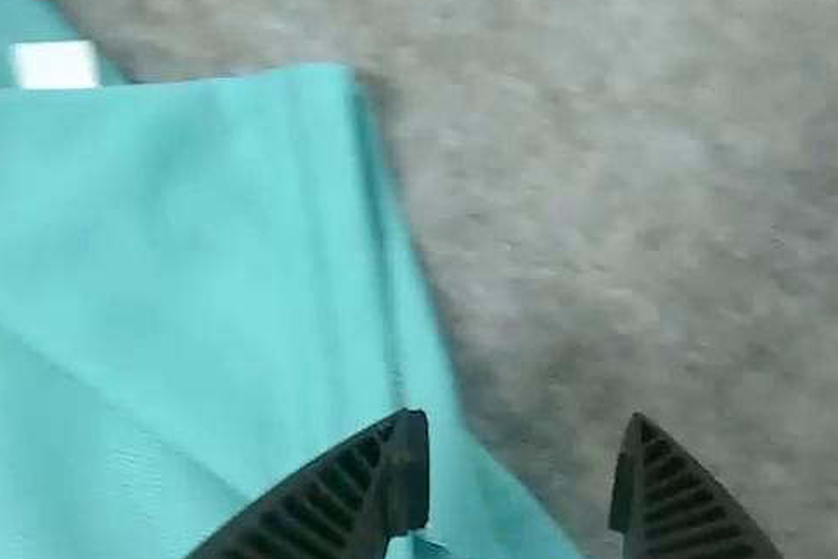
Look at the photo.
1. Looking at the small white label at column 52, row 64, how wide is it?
Approximately 1.0 cm.
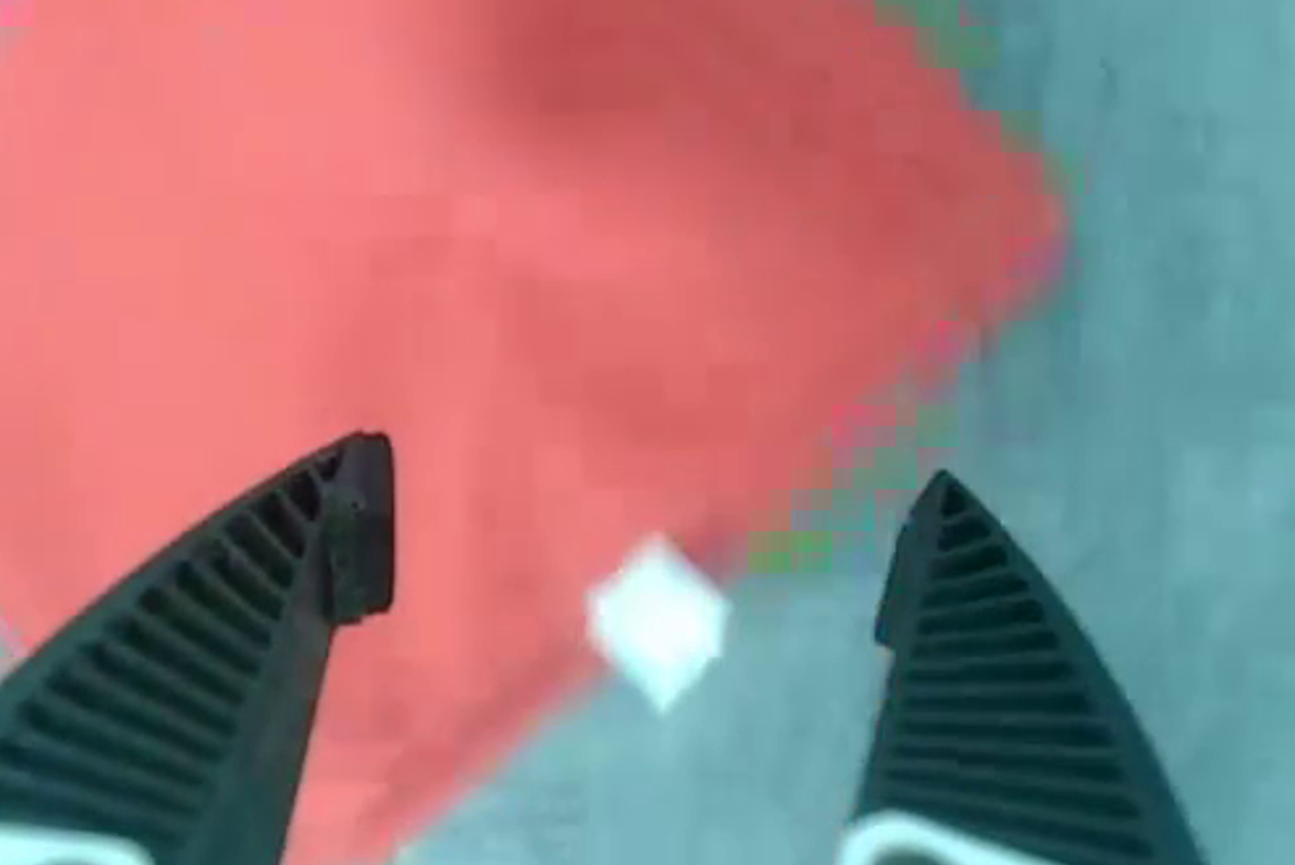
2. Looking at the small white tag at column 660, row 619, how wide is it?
Approximately 2.2 cm.
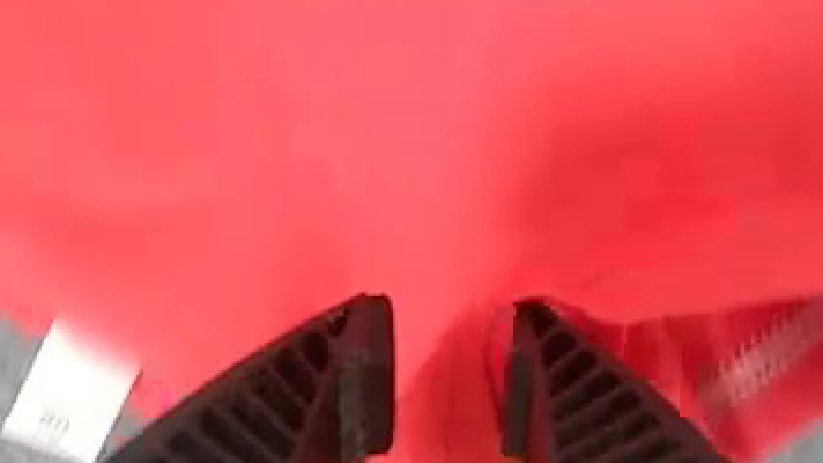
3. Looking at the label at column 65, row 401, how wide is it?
Approximately 1.7 cm.
